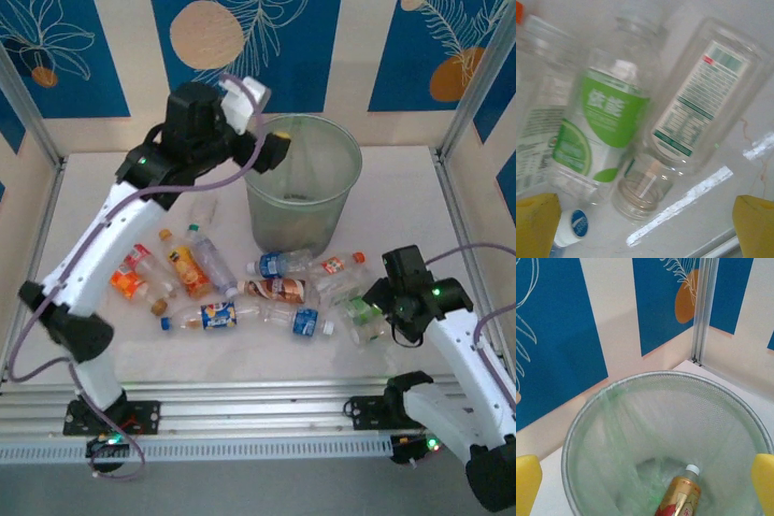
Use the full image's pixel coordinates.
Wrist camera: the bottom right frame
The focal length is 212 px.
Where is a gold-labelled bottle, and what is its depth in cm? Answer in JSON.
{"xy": [682, 495], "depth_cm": 41.6}
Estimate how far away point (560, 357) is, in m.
0.462
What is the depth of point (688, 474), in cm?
46.4
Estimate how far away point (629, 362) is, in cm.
62.2
